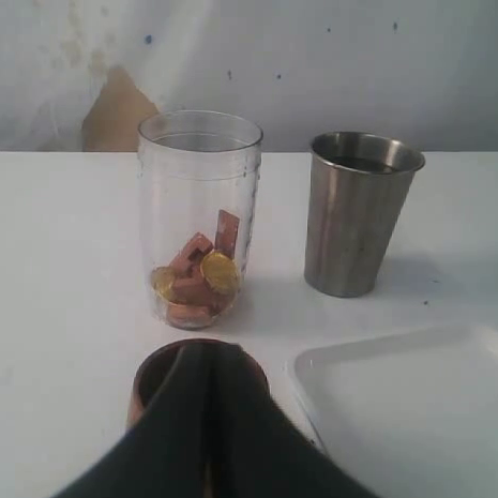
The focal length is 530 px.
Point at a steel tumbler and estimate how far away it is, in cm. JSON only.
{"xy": [359, 214], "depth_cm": 41.2}
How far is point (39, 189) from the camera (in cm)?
62.2
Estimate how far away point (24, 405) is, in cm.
33.9
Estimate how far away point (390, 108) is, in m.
0.787
